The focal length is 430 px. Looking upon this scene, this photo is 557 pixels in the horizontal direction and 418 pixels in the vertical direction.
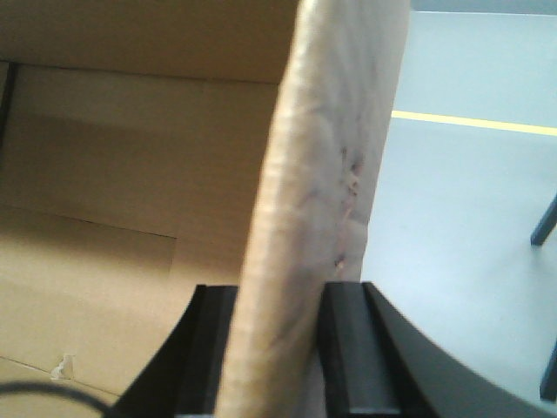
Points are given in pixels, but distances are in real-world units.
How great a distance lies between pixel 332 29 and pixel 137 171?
0.994ft

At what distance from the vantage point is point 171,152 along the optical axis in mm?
354

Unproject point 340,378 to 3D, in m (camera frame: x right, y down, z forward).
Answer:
(0.011, 0.033, 0.078)

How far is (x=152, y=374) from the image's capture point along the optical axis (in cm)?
7.8

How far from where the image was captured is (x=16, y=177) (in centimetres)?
39.5

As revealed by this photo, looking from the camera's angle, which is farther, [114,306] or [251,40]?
[114,306]

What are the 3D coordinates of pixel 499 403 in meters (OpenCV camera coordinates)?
(0.032, 0.030, 0.063)

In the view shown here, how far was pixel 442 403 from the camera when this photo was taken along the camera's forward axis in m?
0.062

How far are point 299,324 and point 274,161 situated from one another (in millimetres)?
34

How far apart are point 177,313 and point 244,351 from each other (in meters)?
0.273

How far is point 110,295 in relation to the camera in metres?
0.350

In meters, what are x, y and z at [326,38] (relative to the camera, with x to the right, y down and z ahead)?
(0.010, -0.031, 0.086)

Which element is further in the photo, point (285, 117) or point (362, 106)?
point (362, 106)

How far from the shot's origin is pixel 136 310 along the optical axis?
342mm

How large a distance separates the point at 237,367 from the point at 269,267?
0.018 m

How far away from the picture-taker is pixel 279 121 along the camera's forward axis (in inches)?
3.22

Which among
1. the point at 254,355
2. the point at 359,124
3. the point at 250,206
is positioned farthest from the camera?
the point at 250,206

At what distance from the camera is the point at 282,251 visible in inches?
3.06

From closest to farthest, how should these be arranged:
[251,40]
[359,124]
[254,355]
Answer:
[254,355], [359,124], [251,40]

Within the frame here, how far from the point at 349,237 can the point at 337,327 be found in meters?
0.056

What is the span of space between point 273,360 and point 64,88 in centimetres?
39.1

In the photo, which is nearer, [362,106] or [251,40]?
[362,106]

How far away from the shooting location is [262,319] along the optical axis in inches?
2.98
